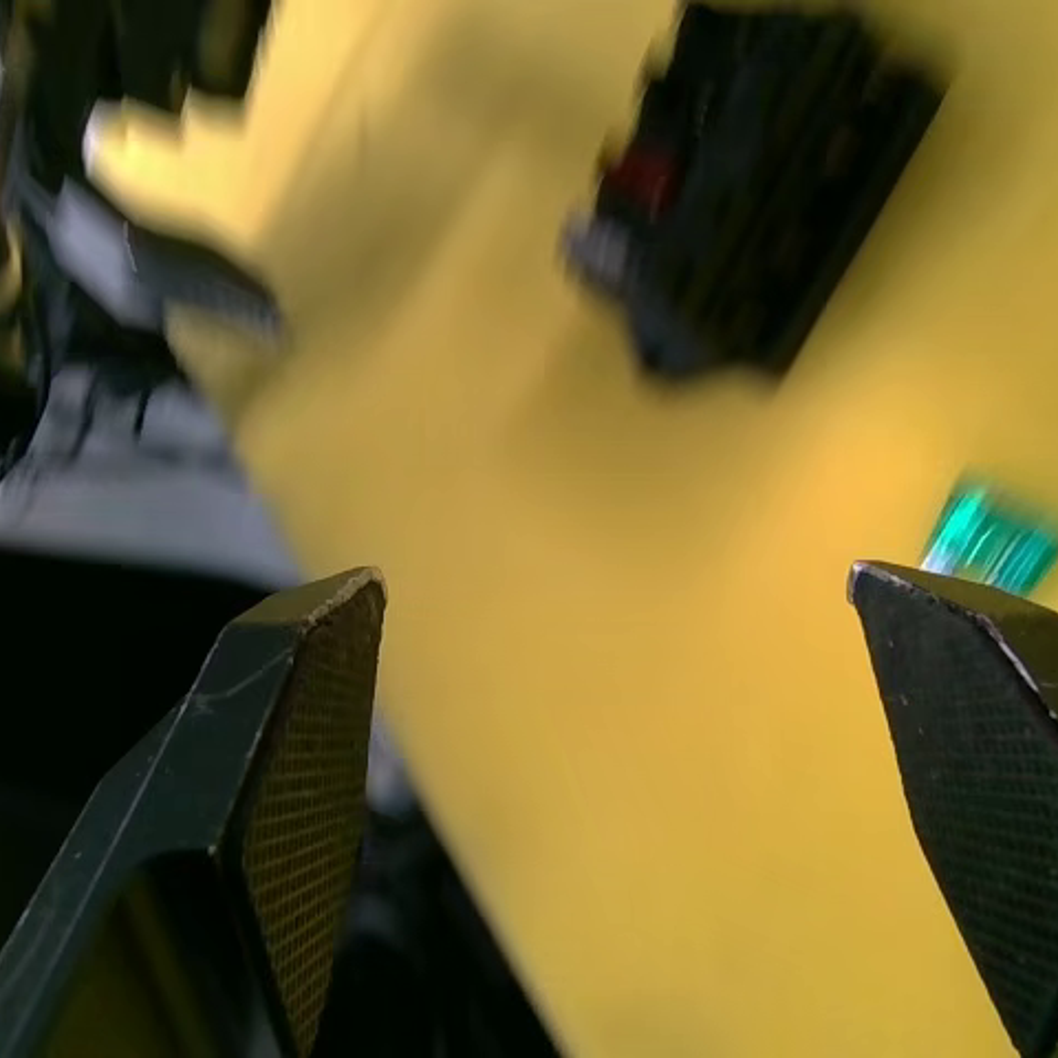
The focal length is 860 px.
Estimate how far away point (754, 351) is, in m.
0.166
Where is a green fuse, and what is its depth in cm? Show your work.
Location: (992, 541)
Edges: (938, 519), (1045, 572)
Apparent size = √((1045 - 938)² + (572 - 519)²) = 119 px
True size ≈ 1.8 cm
Distance = focal length × true size / apparent size = 860 × 1.8 / 119 = 13.0 cm
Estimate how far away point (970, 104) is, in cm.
15.3
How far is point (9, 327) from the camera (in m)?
0.329
